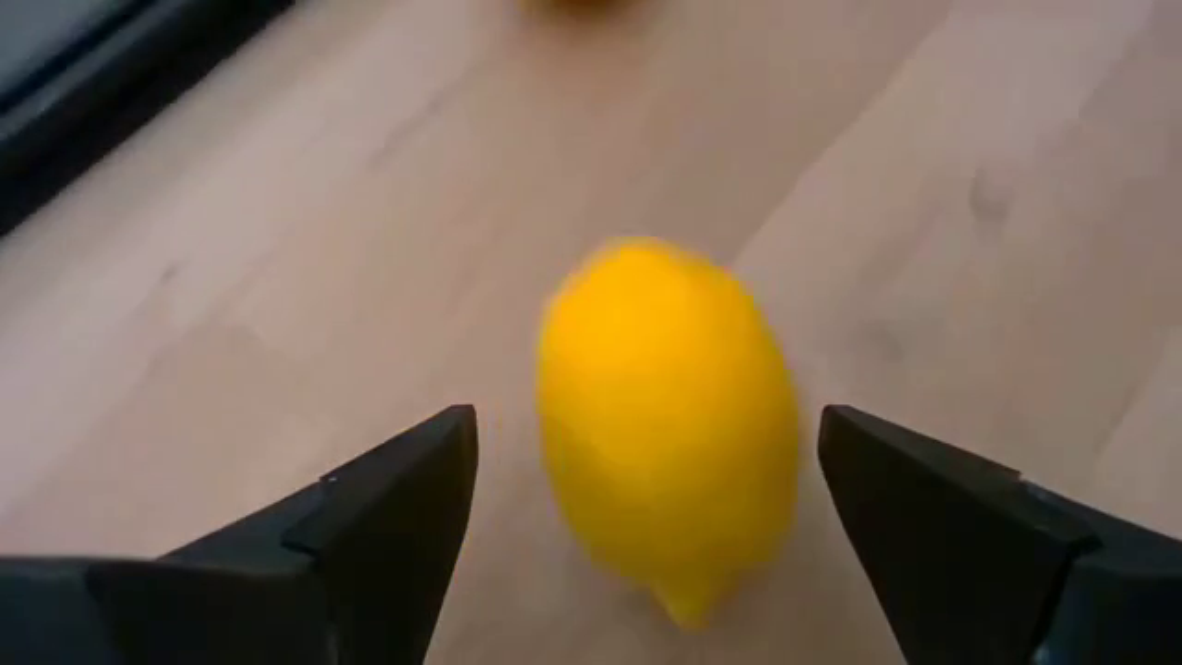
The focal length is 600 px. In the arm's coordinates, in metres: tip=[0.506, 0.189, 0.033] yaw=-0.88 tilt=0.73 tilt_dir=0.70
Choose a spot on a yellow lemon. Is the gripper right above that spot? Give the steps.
Yellow lemon: pixel (667, 399)
Spot straight below the gripper: (651, 443)
Gap right in the picture ≈ 0.002 m
Gap up in the picture ≈ 0.002 m
Picture right, in the arm's axes = (cos(yaw), sin(yaw)) = (cos(-0.88), sin(-0.88)) = (0.637, -0.771)
Picture up, in the arm's axes = (-sin(yaw), cos(yaw)) = (0.771, 0.637)
Move = gap right × picture right + gap up × picture up = 0.002 × (0.637, -0.771) + 0.002 × (0.771, 0.637) = (0.003, 0.000) m
Target = tip + move = (0.506, 0.189) + (0.003, 0.000) = (0.509, 0.189) m
Distance to move = √(0.003² + 0.000²) = 0.003 m
Lined up (within 0.02 m)? 0.003 < 0.02, so yes
